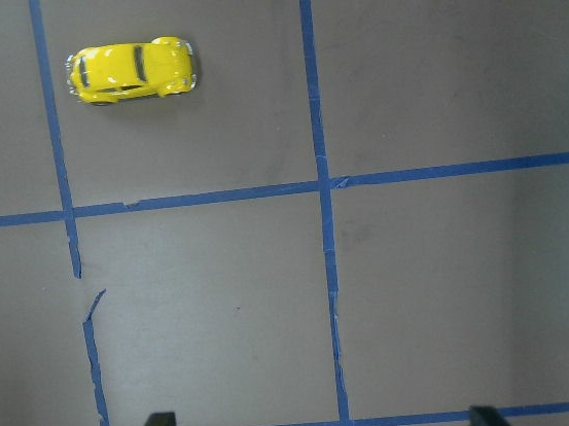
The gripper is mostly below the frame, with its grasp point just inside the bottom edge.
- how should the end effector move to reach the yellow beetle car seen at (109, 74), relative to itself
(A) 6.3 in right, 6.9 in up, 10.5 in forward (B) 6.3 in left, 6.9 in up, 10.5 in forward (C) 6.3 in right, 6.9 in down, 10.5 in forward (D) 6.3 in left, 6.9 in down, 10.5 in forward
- (B) 6.3 in left, 6.9 in up, 10.5 in forward
